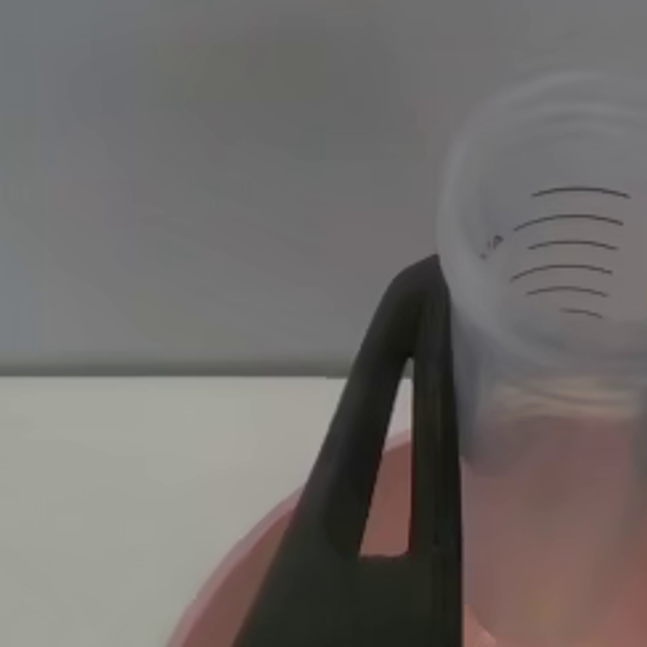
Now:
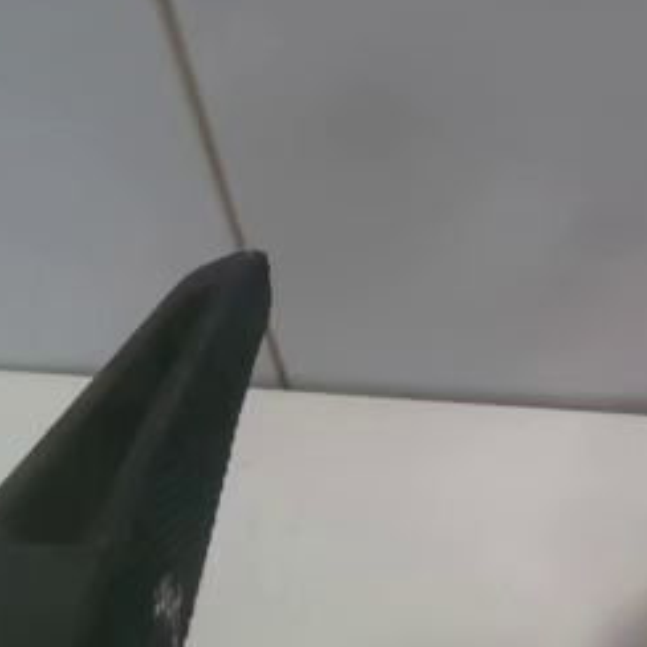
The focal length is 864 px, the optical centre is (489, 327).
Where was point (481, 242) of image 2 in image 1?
[23, 188]
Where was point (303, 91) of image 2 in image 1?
out of view
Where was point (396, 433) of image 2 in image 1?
[2, 418]
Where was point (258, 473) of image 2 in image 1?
out of view
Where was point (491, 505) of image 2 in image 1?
[99, 494]
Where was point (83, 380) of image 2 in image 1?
out of view
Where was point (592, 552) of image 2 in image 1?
[206, 542]
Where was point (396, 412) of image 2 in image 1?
[7, 394]
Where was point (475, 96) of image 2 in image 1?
out of view
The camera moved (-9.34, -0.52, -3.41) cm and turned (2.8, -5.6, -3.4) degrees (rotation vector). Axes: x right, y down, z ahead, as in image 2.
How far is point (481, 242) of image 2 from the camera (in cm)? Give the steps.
Same point in image 1: (23, 188)
Lens distortion: small
Without the rotation = (23, 188) rotated by (-2.8, 5.6, 3.4) degrees = (137, 213)
Shift in x = 137 - 481 = -344 px
Pixels from centre = 137 - 489 = -352 px
Depth = (focal length * move right - pixels from centre * move ahead) / shift = (864 * (-9.34) - (-352) * (-3.41)) / (-344) = (-8069.76 - 1200.32) / (-344) = -9270.08 / (-344) = 26.9 cm
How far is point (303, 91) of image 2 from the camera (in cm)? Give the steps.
Same point in image 1: out of view, so can't triangulate
Depth: about 23.2 cm
